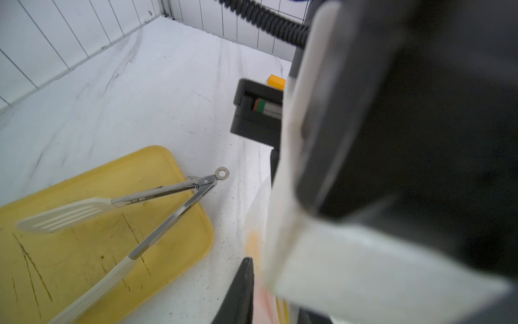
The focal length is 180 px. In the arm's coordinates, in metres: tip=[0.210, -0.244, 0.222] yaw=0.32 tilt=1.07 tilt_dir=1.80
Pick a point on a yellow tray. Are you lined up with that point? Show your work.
Yellow tray: pixel (53, 266)
Where the gripper would land if lowered straight down: (245, 284)
Gap right in the image ~ -0.251 m
Gap up in the image ~ 0.019 m
Image right, in the arm's axes = (cos(yaw), sin(yaw)) = (cos(0.32), sin(0.32)) = (0.949, 0.315)
Image up, in the arm's axes = (-sin(yaw), cos(yaw)) = (-0.315, 0.949)
Move = gap right * image right + gap up * image up = -0.251 * (0.949, 0.315) + 0.019 * (-0.315, 0.949) = (-0.244, -0.061) m
New position = tip + move = (0.210, -0.244) + (-0.244, -0.061) = (-0.034, -0.305) m
Length of the move = sqrt((-0.244)**2 + (-0.061)**2) = 0.252 m
Lined up (within 0.02 m)? 0.252 >= 0.02, so no
